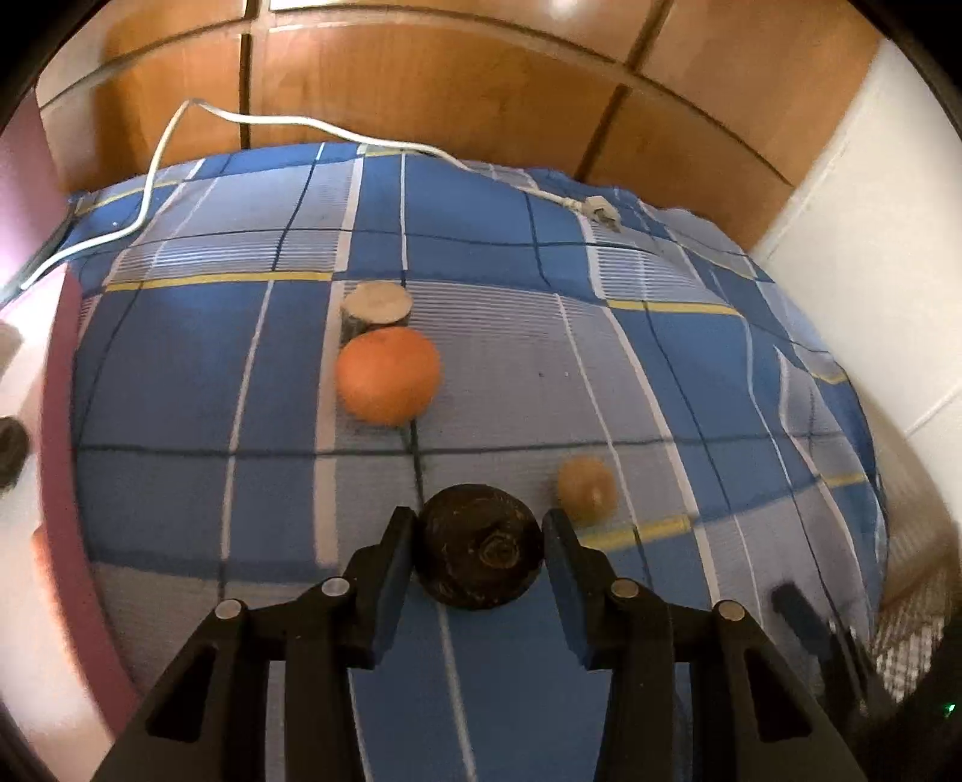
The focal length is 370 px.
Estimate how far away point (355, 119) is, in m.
0.267
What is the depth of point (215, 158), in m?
0.223
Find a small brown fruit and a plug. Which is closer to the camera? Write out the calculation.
Small brown fruit: at (587, 488), depth ≈ 13.6 cm
Plug: at (602, 211), depth ≈ 28.2 cm
Compare the depths: 13.6 < 28.2
Closer to the camera: small brown fruit
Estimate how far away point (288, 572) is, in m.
0.110
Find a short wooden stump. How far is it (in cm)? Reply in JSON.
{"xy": [376, 310], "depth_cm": 15.2}
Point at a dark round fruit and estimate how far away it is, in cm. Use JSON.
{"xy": [478, 545], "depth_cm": 10.0}
